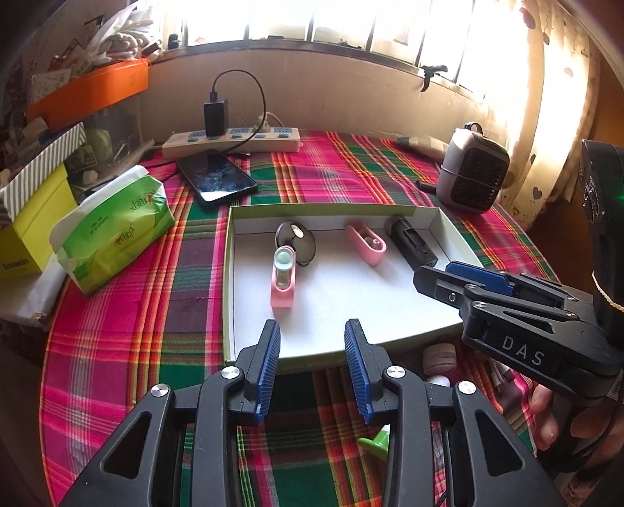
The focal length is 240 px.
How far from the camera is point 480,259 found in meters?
0.266

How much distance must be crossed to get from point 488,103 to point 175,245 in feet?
2.401

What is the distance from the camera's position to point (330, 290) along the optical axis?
0.204 metres

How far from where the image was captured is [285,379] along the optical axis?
15.2cm

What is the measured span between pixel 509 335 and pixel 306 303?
0.493 ft

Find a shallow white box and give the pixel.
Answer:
(351, 312)

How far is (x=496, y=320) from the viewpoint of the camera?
7.1cm

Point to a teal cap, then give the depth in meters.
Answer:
[283,259], 0.189 meters

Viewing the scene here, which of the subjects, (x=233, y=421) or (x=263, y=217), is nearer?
(x=233, y=421)

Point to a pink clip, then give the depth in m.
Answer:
(366,243), 0.223 m

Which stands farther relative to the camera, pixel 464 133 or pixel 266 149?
pixel 266 149

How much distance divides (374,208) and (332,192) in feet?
0.281

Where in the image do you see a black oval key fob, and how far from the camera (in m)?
(295, 238), 0.213 m

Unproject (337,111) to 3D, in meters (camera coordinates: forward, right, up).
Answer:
(0.494, 0.062, 0.371)

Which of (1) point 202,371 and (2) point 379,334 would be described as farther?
(2) point 379,334

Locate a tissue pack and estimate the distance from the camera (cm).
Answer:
(117,230), 17.5 cm

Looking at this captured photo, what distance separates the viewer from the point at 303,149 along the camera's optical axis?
1.329ft

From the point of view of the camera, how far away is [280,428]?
0.129m

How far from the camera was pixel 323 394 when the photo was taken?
14.8 centimetres

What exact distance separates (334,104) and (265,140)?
0.243 metres

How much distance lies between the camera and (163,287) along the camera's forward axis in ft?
0.606

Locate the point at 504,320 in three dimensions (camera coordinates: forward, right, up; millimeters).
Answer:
(68, 73, -21)
